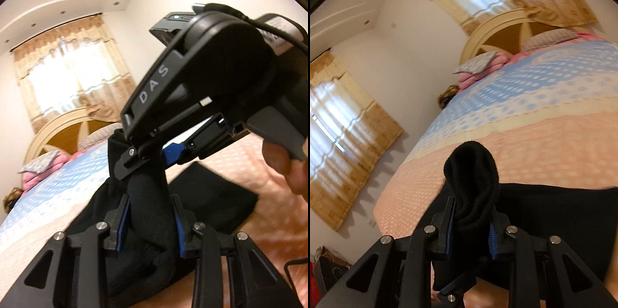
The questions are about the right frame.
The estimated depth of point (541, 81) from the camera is 17.3in.
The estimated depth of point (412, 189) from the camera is 20.2in.
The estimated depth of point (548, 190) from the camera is 6.3in.
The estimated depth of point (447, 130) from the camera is 28.4in.
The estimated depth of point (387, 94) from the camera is 65.4in.
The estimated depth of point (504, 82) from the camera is 28.5in.
